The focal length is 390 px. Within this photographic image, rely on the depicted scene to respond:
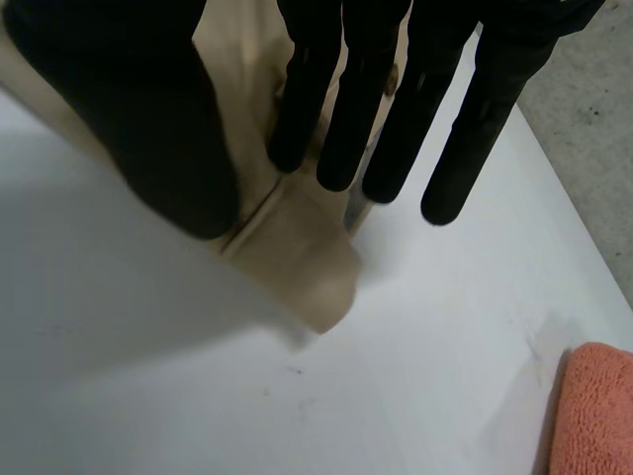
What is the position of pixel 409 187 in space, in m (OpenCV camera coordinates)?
(0.060, -0.029, 0.240)

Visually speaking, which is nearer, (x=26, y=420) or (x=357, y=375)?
(x=26, y=420)

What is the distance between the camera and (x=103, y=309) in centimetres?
10.2

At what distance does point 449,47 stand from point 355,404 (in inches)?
4.87

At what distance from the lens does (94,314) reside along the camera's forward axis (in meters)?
0.100

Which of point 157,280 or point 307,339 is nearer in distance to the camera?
point 157,280

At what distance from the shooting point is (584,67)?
21.16 inches

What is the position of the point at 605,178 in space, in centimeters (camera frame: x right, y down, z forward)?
(40.4, -7.7, 53.2)

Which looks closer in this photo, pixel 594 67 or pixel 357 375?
pixel 357 375

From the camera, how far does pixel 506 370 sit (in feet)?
0.725

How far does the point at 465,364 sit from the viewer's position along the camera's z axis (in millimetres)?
197

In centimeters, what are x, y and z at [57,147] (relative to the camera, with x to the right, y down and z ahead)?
(-7.4, -2.5, 11.2)

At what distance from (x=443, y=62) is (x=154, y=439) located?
135 millimetres

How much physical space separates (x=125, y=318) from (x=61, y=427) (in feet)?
0.092

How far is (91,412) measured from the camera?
0.091m

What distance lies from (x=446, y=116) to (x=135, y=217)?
0.293m

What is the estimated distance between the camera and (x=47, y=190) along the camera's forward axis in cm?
10.6

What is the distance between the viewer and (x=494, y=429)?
18.9 cm

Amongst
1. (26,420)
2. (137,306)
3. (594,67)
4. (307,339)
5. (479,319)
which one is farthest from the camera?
(594,67)

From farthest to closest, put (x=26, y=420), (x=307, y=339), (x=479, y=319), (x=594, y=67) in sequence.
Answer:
(x=594, y=67), (x=479, y=319), (x=307, y=339), (x=26, y=420)

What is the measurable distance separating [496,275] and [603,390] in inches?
3.45

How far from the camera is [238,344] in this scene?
0.122 m

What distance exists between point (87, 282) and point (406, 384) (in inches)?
4.99
